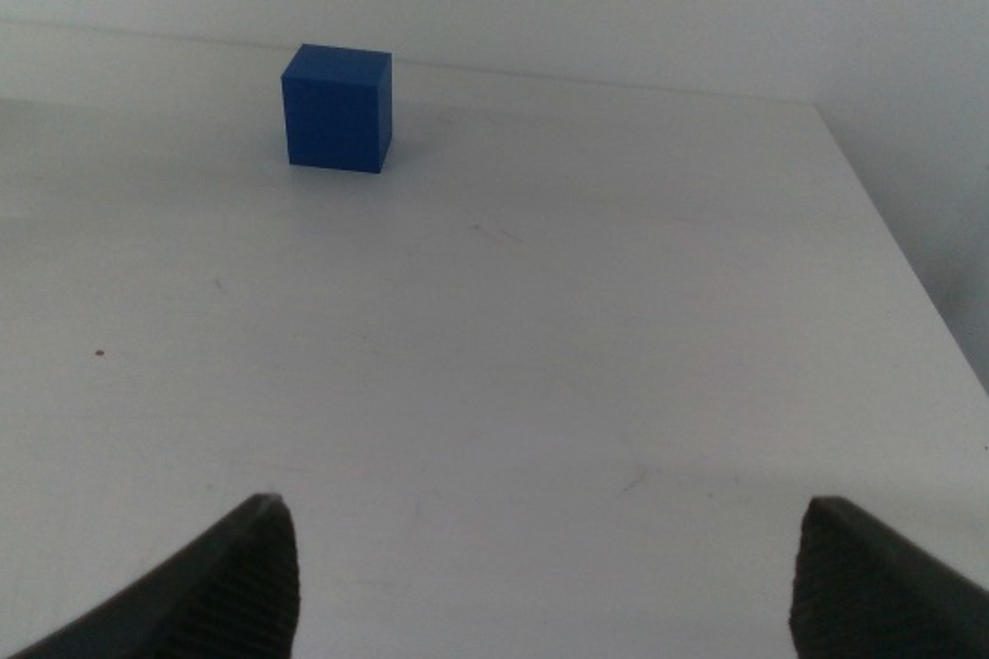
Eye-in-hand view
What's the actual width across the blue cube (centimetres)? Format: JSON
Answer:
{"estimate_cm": 5.8}
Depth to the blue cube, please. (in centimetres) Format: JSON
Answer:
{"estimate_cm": 44.9}
